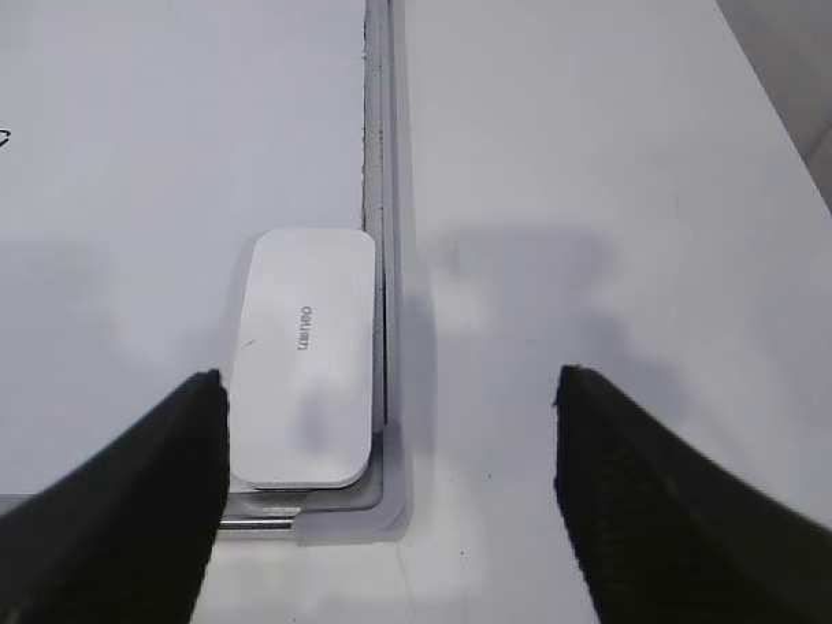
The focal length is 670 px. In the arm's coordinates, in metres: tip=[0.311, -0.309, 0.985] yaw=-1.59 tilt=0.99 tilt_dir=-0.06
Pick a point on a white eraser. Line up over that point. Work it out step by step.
White eraser: pixel (305, 357)
Spot straight below the gripper: (356, 577)
Gap right in the image ≈ -0.024 m
Gap up in the image ≈ 0.082 m
Image right, in the arm's axes = (cos(yaw), sin(yaw)) = (cos(-1.59), sin(-1.59)) = (-0.019, -1.000)
Image up, in the arm's axes = (-sin(yaw), cos(yaw)) = (1.000, -0.019)
Move = gap right × image right + gap up × image up = -0.024 × (-0.019, -1.000) + 0.082 × (1.000, -0.019) = (0.082, 0.022) m
New position = tip + move = (0.311, -0.309) + (0.082, 0.022) = (0.393, -0.287) m
Length of the move = √(0.082² + 0.022²) = 0.085 m
Lined up to begin with (within 0.02 m)? 0.085 ≥ 0.02, so no
